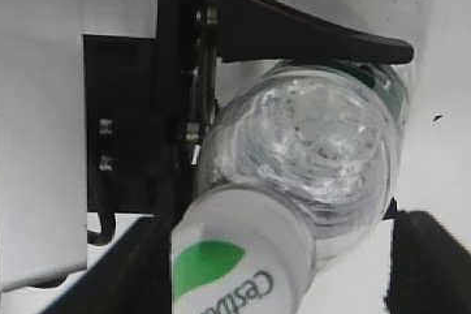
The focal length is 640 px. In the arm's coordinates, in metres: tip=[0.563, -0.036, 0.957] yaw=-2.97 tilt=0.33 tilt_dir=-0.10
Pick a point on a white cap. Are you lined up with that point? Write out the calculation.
White cap: at (242, 248)
Going straight down, the gripper lands at: (294, 238)
Error right in the image ≈ -0.009 m
Error up in the image ≈ 0.000 m
Image right, in the arm's axes = (cos(yaw), sin(yaw)) = (cos(-2.97), sin(-2.97)) = (-0.985, -0.171)
Image up, in the arm's axes = (-sin(yaw), cos(yaw)) = (0.171, -0.985)
Move = error right · image right + error up · image up = -0.009 · (-0.985, -0.171) + 0.000 · (0.171, -0.985) = (0.009, 0.002) m
New position = tip + move = (0.563, -0.036) + (0.009, 0.002) = (0.572, -0.034) m
Distance to move = √(0.009² + 0.002²) = 0.009 m
Lined up (within 0.02 m)? 0.009 < 0.02, so yes
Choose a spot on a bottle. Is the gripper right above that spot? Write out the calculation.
Bottle: at (301, 155)
Going straight down, the gripper lands at: (294, 238)
Error right in the image ≈ -0.016 m
Error up in the image ≈ -0.007 m (measured parallel to the ground, though from here the point appears above the landing spot)
Image right, in the arm's axes = (cos(yaw), sin(yaw)) = (cos(-2.97), sin(-2.97)) = (-0.985, -0.171)
Image up, in the arm's axes = (-sin(yaw), cos(yaw)) = (0.171, -0.985)
Move = error right · image right + error up · image up = -0.016 · (-0.985, -0.171) + (-0.007) · (0.171, -0.985) = (0.015, 0.010) m
New position = tip + move = (0.563, -0.036) + (0.015, 0.010) = (0.578, -0.026) m
Distance to move = √(0.015² + 0.010²) = 0.018 m
Lined up (within 0.02 m)? 0.018 < 0.02, so yes
